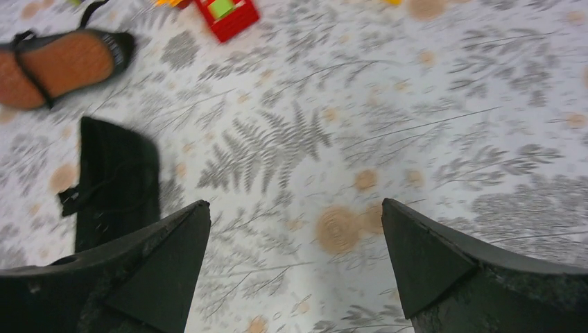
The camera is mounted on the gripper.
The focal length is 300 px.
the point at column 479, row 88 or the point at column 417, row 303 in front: The point at column 417, row 303.
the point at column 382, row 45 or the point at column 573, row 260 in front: The point at column 573, row 260.
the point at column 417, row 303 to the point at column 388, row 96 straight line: 24.7 centimetres.
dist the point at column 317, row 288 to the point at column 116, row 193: 22.1 centimetres.
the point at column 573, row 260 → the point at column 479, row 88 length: 16.7 centimetres.
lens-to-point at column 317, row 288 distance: 27.7 centimetres.
